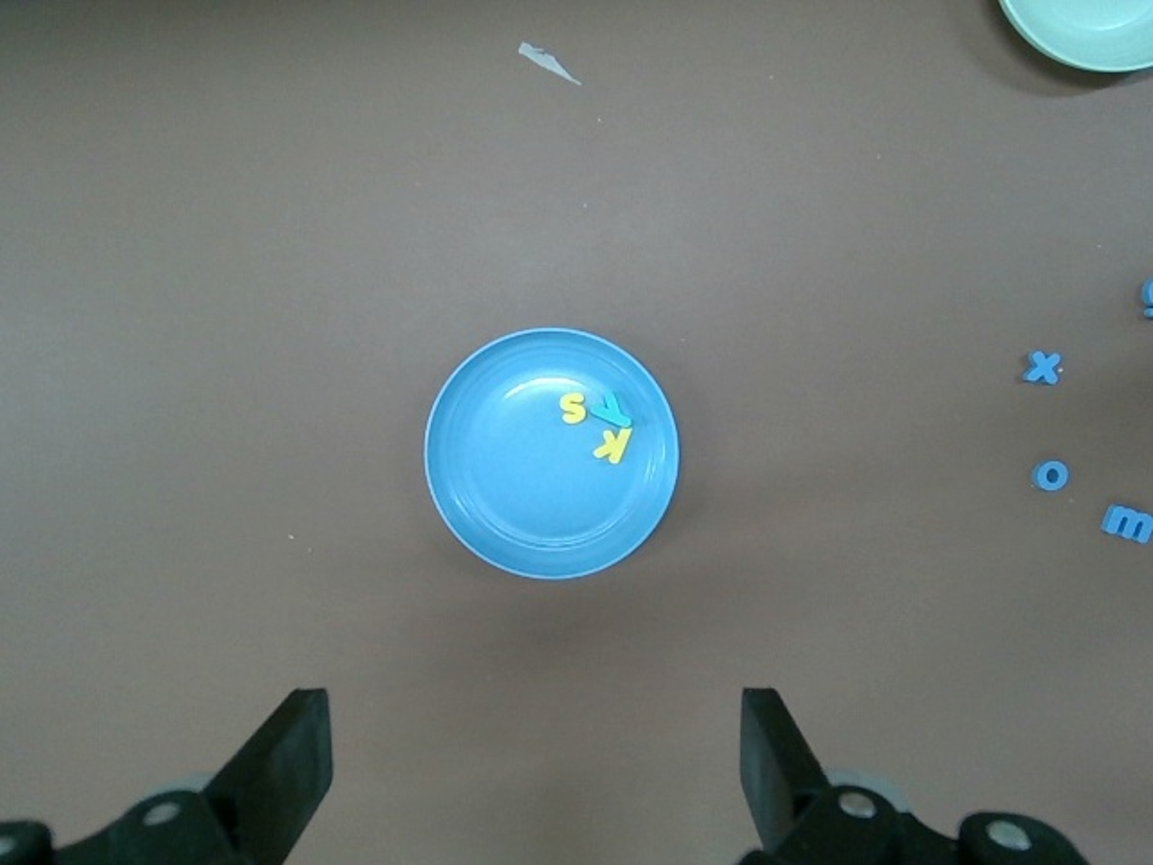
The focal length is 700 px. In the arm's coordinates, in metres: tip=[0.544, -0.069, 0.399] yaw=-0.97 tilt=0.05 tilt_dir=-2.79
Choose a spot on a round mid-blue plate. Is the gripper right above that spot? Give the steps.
Round mid-blue plate: at (550, 437)
Going straight down, the gripper lands at: (576, 448)
Offset right in the picture ≈ -0.020 m
Offset up in the picture ≈ 0.009 m
Picture right, in the arm's axes = (cos(yaw), sin(yaw)) = (cos(-0.97), sin(-0.97)) = (0.565, -0.825)
Picture up, in the arm's axes = (-sin(yaw), cos(yaw)) = (0.825, 0.565)
Move = offset right × picture right + offset up × picture up = -0.020 × (0.565, -0.825) + 0.009 × (0.825, 0.565) = (-0.004, 0.022) m
Goal = tip + move = (0.544, -0.069) + (-0.004, 0.022) = (0.540, -0.047) m
Length of the move = √((-0.004)² + 0.022²) = 0.022 m
Lined up (within 0.02 m)? 0.022 ≥ 0.02, so no
